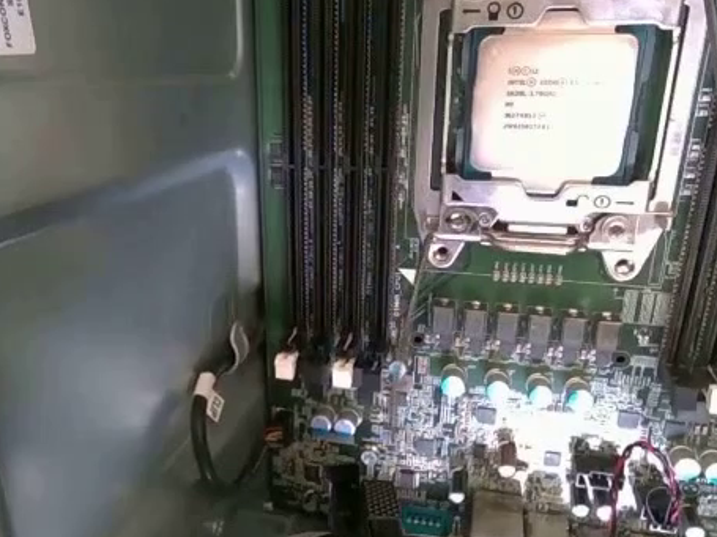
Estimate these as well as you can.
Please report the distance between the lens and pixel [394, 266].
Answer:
21.3 cm
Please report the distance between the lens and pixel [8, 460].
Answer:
10.9 cm
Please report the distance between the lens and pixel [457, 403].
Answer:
22.4 cm
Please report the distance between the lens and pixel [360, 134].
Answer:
20.1 cm
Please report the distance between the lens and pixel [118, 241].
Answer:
14.1 cm
